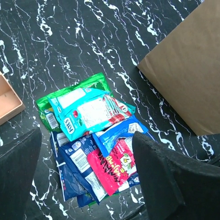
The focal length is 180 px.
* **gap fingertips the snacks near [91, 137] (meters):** 0.228
